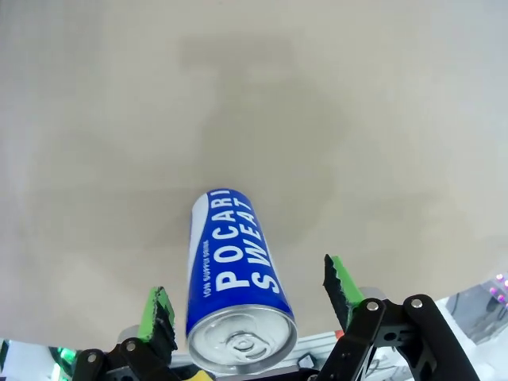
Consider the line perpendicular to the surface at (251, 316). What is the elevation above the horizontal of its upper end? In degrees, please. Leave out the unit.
89
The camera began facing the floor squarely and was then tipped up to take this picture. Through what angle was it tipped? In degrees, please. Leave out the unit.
25
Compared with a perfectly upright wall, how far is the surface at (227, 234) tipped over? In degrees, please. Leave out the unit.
2
